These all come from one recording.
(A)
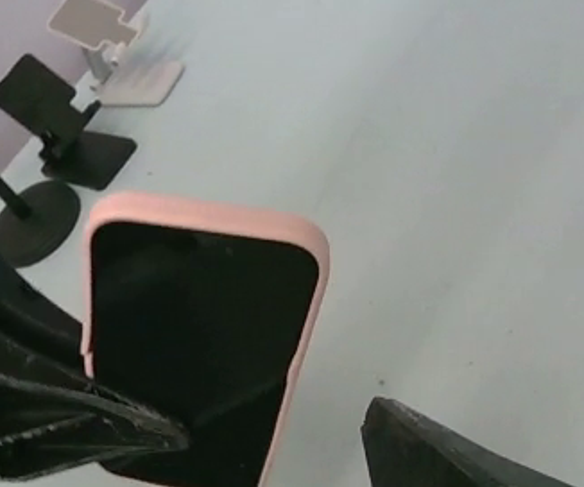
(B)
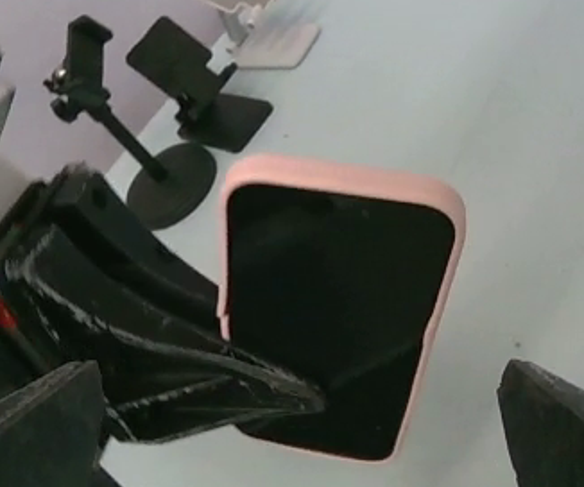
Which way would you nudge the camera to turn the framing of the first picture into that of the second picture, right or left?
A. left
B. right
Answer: A.
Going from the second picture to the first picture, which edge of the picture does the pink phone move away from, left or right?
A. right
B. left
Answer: A.
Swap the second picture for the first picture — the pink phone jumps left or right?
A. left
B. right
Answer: A.
